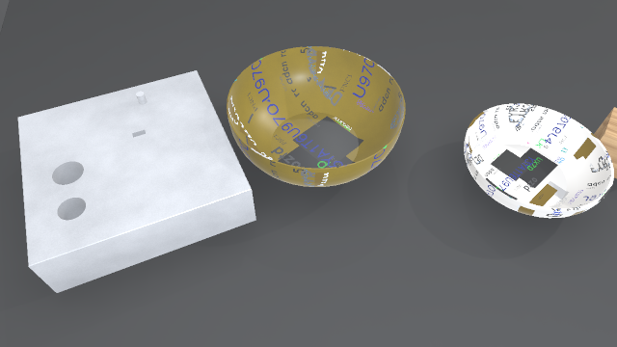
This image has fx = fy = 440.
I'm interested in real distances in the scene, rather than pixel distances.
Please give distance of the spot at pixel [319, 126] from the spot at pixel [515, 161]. 17.8cm.
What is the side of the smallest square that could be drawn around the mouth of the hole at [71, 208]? 1.9cm.
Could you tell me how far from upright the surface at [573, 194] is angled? 56 deg.
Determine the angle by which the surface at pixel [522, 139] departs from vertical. 57 deg.
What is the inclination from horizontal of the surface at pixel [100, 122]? 0 deg.
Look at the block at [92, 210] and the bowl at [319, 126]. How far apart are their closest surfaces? 0.5cm.
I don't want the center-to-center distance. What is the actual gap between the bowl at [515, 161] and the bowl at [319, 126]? 5.5cm.
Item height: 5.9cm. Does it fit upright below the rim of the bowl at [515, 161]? No.
